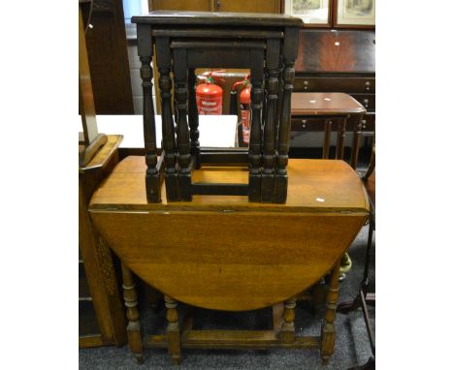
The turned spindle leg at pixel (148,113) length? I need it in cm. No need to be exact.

53 centimetres

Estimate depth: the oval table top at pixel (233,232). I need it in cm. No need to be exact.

195 centimetres

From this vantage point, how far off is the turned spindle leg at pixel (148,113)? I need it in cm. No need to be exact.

183 centimetres

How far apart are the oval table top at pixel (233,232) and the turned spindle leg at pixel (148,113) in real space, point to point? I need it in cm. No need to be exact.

45 centimetres

